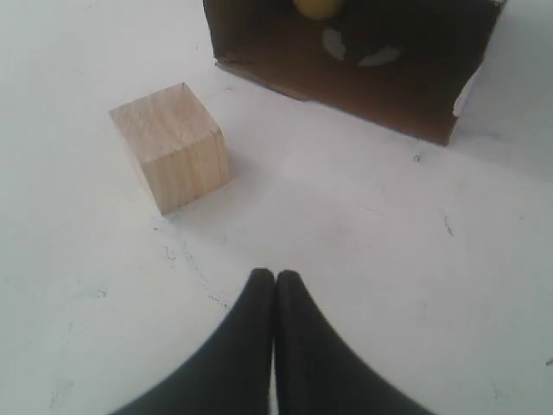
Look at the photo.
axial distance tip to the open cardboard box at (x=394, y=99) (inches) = 11.8
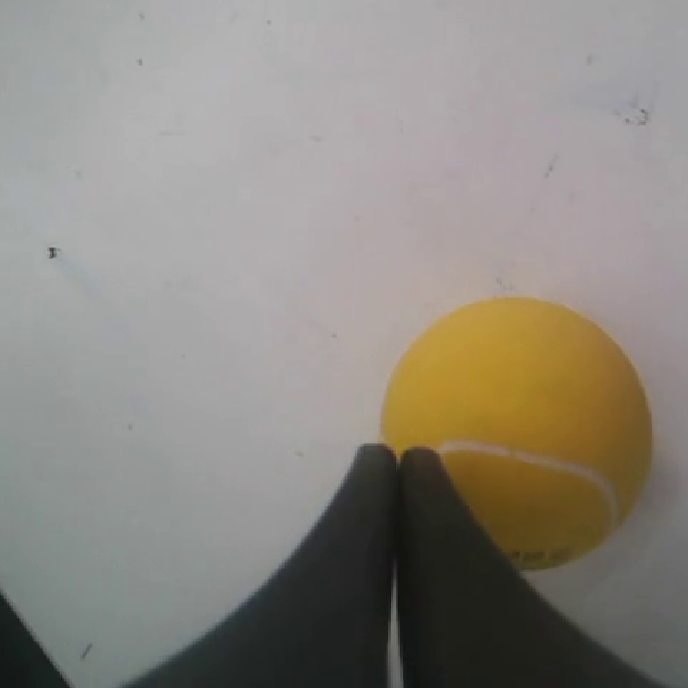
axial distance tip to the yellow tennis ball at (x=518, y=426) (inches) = 0.4
